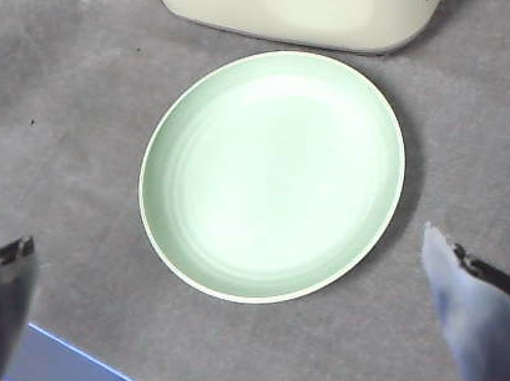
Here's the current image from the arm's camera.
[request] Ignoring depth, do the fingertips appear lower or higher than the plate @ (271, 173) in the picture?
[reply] Lower
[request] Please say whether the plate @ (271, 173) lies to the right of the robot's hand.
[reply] Yes
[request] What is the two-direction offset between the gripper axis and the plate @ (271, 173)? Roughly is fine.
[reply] 3 centimeters to the right and 10 centimeters down
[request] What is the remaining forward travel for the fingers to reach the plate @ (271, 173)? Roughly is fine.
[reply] Roughly 27 centimeters
